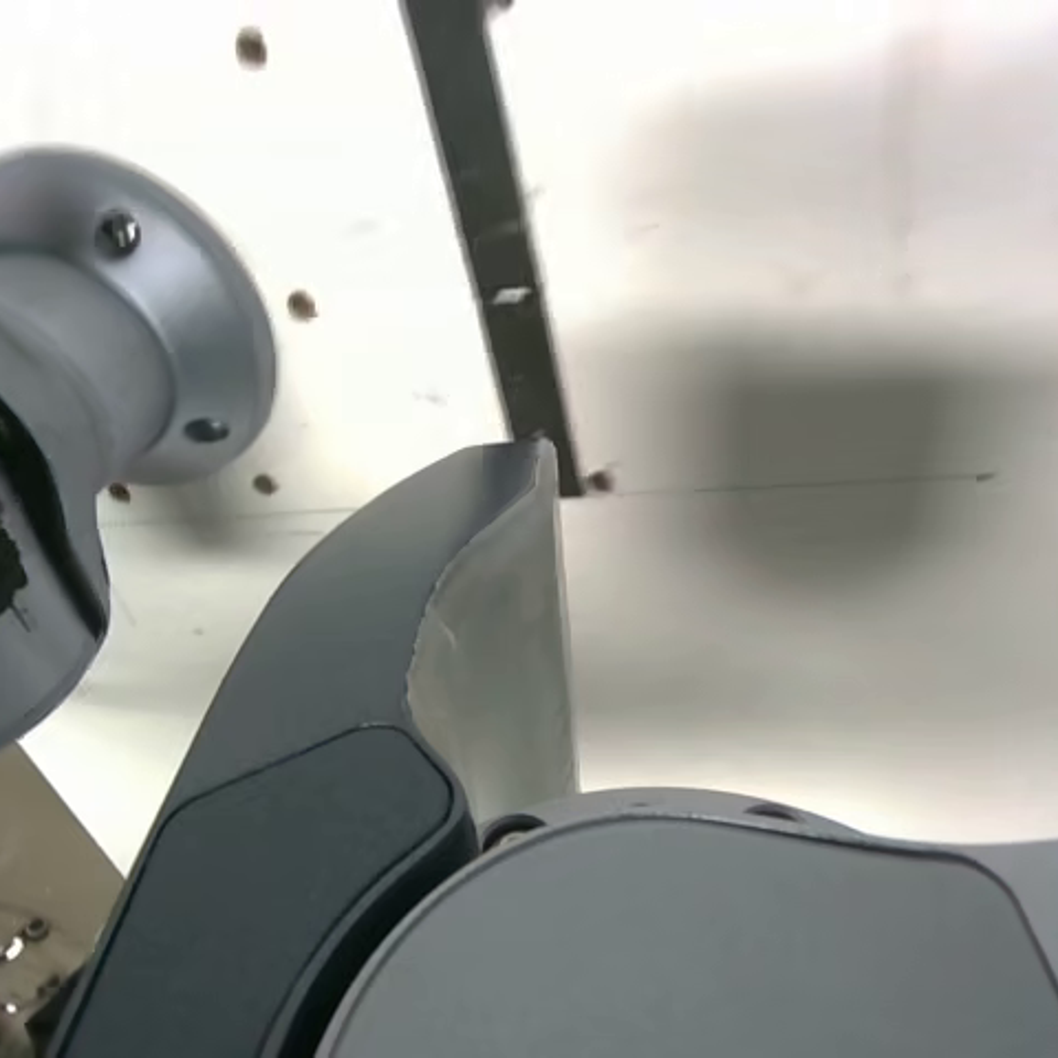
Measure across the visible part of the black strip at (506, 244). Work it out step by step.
Real size ~ 1.8 cm
Edges: (465, 253), (530, 240)
Apparent size = sqrt((530 - 465)**2 + (253 - 240)**2) = 66 px
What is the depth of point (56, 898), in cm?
214.9
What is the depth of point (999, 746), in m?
0.31
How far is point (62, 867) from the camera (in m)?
2.06
